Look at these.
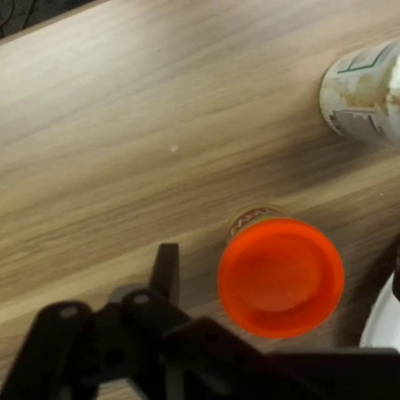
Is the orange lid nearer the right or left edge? Right.
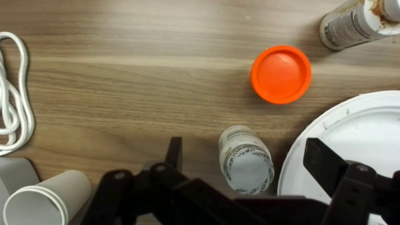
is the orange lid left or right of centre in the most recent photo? Right.
